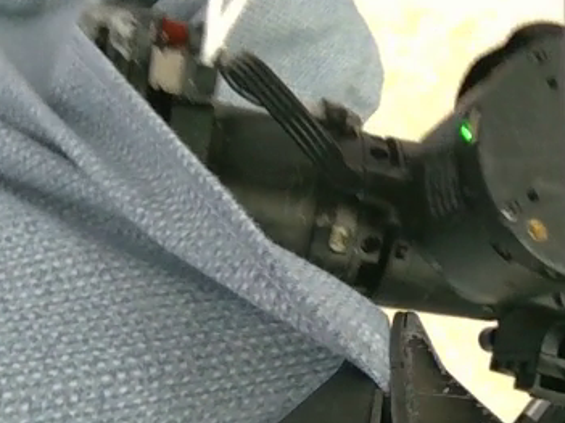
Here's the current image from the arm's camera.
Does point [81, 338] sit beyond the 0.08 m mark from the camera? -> yes
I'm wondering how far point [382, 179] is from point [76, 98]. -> 0.084 m
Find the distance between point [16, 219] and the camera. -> 0.193 m
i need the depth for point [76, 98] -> 0.191 m
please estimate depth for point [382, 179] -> 0.198 m
